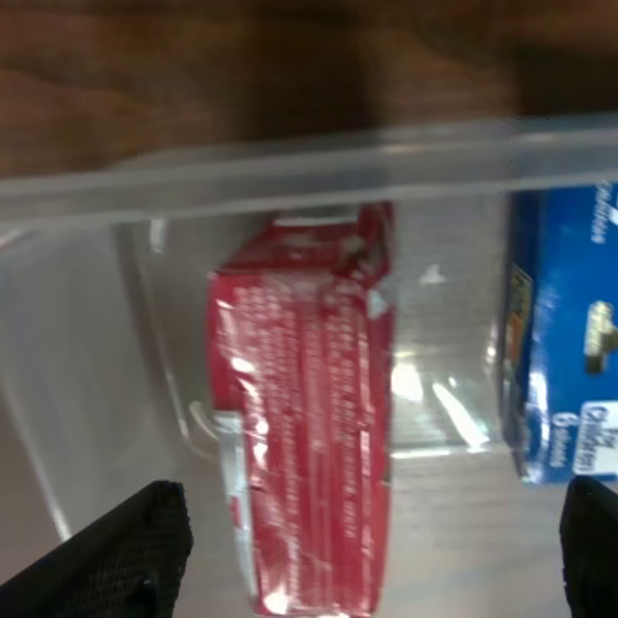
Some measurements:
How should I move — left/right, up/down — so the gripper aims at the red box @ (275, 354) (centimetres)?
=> 1.7 cm to the left, 1.3 cm up
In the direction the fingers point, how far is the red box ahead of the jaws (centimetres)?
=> ~2.9 cm
